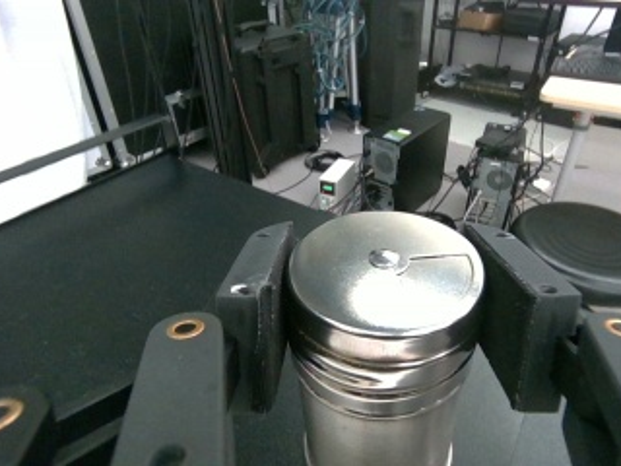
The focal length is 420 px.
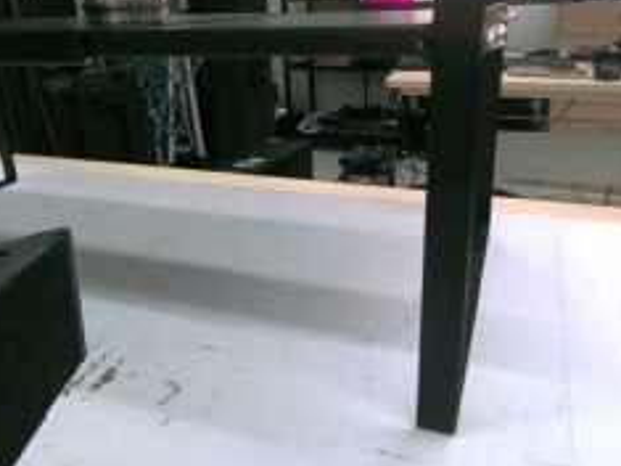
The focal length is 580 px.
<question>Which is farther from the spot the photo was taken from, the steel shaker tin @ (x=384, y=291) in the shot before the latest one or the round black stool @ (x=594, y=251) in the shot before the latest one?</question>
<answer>The round black stool.</answer>
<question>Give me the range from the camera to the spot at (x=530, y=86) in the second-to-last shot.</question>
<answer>2.34 metres.</answer>
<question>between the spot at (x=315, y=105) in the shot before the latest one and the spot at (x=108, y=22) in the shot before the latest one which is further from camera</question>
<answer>The spot at (x=315, y=105) in the shot before the latest one.</answer>
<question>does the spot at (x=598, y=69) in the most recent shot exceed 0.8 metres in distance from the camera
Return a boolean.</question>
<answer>True</answer>
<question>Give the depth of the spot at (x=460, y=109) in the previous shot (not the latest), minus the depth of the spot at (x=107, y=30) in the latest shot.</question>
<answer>2.42 metres.</answer>
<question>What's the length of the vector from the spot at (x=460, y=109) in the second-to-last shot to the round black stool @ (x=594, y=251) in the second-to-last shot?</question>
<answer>2.02 metres.</answer>
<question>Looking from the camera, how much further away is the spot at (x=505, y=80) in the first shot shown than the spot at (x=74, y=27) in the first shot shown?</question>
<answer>0.98 metres.</answer>
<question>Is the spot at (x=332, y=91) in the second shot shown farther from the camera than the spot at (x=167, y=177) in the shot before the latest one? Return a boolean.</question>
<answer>True</answer>
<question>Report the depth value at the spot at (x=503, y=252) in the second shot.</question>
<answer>0.37 metres.</answer>
